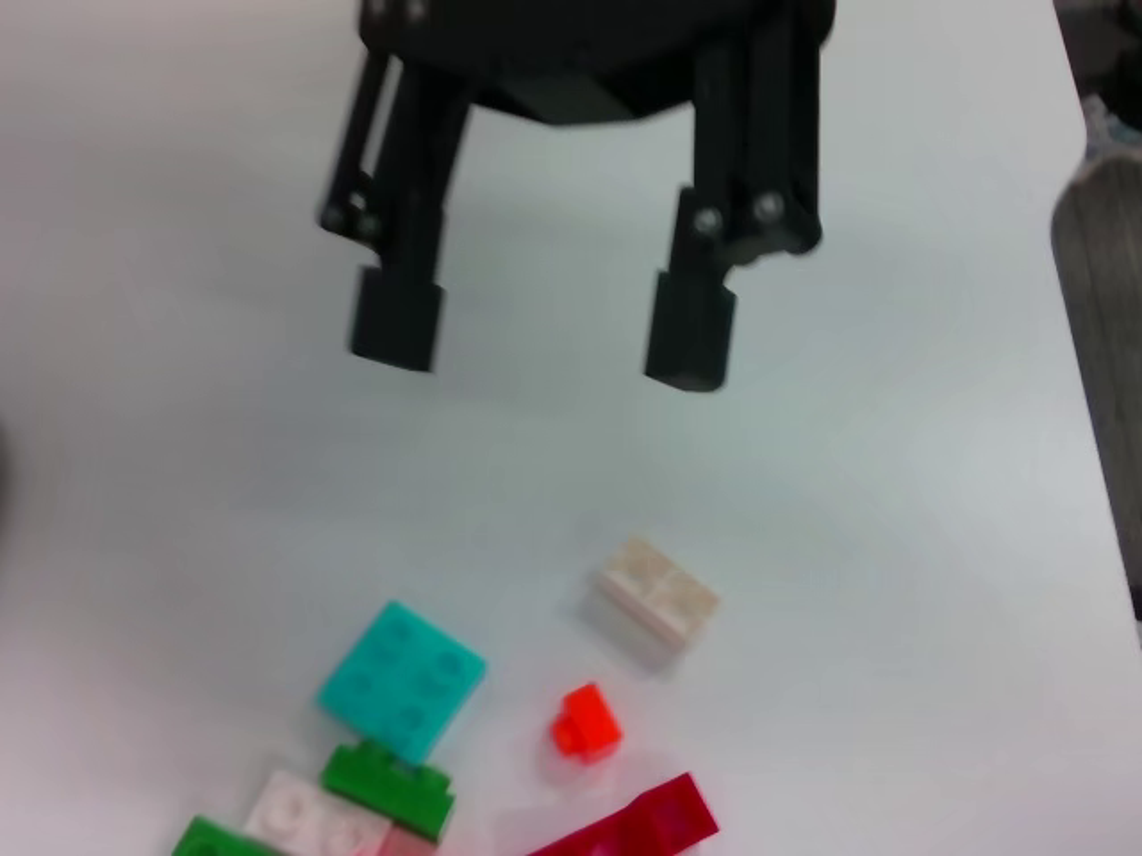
How far from the camera would you say the beige block is? Tell me briefly. Answer: 0.286 m or so.
Measure the width of the beige block from the image. Tell me briefly. Answer: Approximately 0.019 m.
how long is the beige block
Tell me briefly. Answer: Around 0.030 m, longest side.
